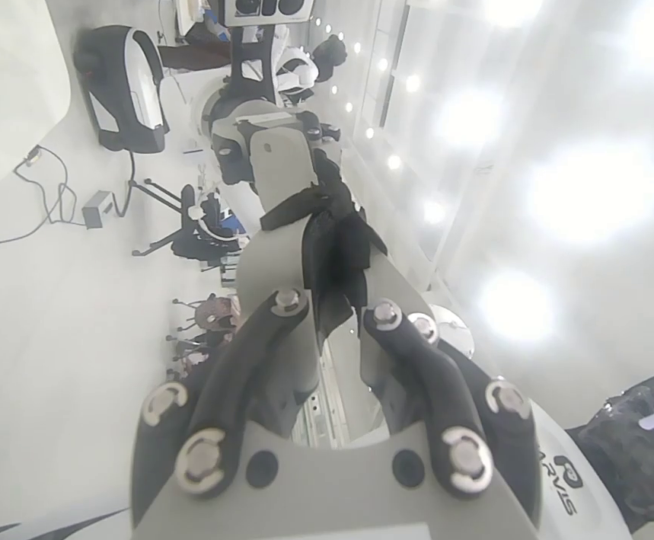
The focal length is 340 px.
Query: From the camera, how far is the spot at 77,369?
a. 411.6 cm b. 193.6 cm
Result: b. 193.6 cm
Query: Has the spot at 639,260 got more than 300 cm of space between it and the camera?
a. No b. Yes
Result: b. Yes
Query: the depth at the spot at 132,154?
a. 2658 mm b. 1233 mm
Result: a. 2658 mm
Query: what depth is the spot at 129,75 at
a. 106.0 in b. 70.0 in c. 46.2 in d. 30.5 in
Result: b. 70.0 in
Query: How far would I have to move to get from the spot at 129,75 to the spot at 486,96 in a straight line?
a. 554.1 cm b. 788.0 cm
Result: a. 554.1 cm
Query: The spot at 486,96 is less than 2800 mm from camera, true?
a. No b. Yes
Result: a. No
